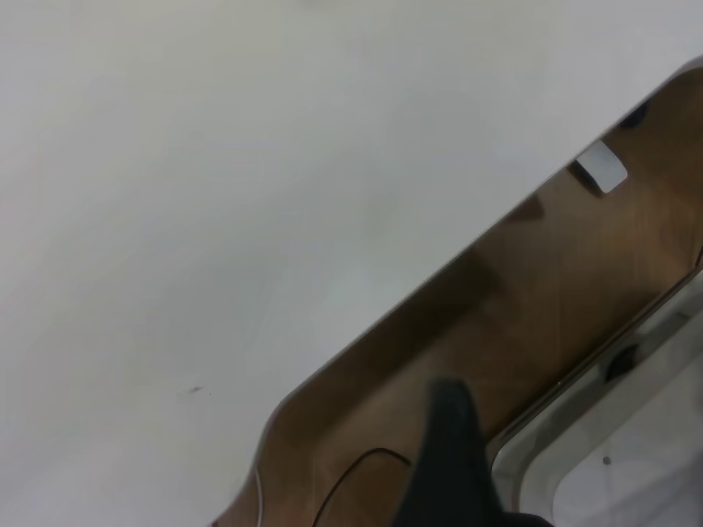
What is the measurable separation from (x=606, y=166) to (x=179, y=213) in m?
0.744

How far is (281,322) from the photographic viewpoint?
1.116ft

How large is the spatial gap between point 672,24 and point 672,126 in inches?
30.45

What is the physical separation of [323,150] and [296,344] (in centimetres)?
10.9

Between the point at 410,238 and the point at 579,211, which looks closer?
the point at 410,238

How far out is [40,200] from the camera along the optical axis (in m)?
0.357

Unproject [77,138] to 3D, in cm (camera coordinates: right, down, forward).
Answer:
(-15.3, -7.2, 36.9)

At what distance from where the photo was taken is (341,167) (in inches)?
14.50

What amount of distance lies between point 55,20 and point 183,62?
7.9 centimetres

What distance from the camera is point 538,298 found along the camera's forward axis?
3.407 feet

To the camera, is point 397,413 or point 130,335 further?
point 397,413

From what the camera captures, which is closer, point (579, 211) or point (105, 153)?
point (105, 153)

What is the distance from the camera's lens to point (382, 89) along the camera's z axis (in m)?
0.384

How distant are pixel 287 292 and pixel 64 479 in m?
0.135

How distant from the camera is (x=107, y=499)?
312 millimetres

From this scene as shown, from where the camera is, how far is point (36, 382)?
329 mm

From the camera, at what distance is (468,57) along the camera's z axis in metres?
0.393

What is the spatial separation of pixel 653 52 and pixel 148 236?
0.310 metres

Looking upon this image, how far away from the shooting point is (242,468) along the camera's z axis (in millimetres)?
320

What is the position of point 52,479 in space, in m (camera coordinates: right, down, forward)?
(-0.142, 0.097, 0.315)

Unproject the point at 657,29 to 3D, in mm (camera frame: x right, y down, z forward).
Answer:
(179, -146, 408)
